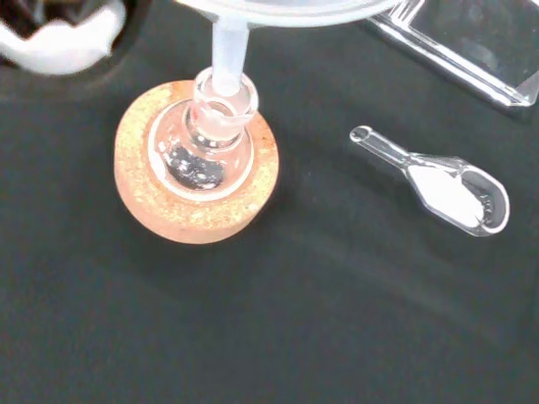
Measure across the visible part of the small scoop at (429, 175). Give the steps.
Real span ≈ 10.8 cm
Edges: (352, 132), (507, 220)
Span in the image = √((507 − 352)² + (220 − 132)²) = 178 px
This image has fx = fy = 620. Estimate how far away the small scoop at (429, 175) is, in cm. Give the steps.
Depth = focal length × real span ÷ span in the image = 620 × 10.8 ÷ 178 = 37.6 cm
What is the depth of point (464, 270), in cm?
37.8
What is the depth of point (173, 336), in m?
0.31
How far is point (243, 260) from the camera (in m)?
0.33
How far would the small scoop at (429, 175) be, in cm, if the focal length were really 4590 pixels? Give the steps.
Depth = focal length × real span ÷ span in the image = 4590 × 10.8 ÷ 178 = 278.5 cm
